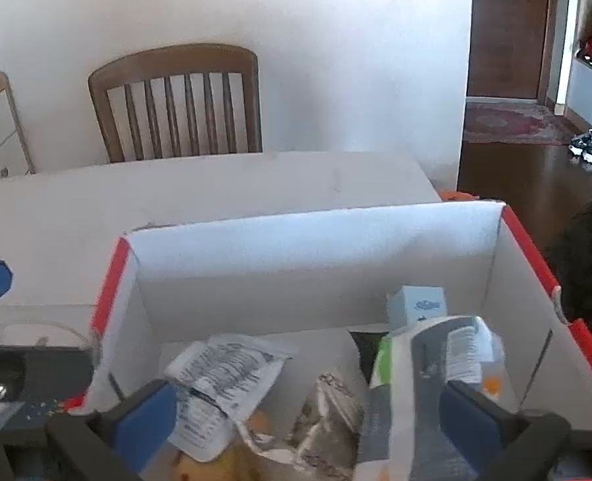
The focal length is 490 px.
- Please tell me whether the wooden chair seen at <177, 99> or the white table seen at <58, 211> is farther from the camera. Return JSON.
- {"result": "wooden chair"}
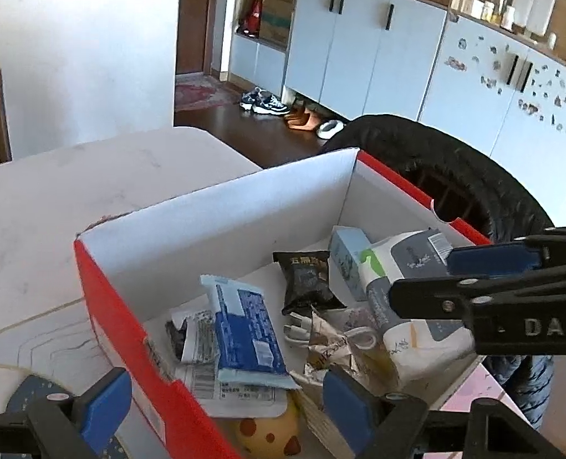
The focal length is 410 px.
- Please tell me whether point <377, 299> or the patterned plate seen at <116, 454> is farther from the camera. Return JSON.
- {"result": "point <377, 299>"}
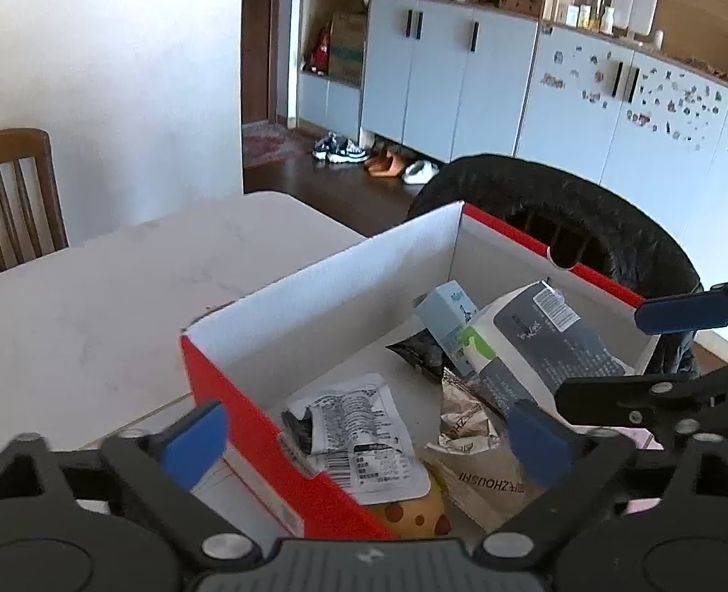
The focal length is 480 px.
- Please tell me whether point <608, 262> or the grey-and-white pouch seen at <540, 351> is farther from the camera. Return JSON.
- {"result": "point <608, 262>"}
